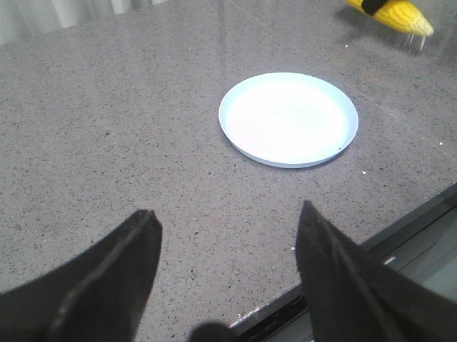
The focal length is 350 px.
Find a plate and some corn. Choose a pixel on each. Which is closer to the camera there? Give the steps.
Plate: at (289, 120), depth ≈ 47.7 cm
Corn: at (398, 14), depth ≈ 56.9 cm
Depths: 47.7 < 56.9
Closer to the camera: plate
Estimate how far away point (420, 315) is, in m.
0.065
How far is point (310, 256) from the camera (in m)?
0.107
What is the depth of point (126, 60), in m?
0.599
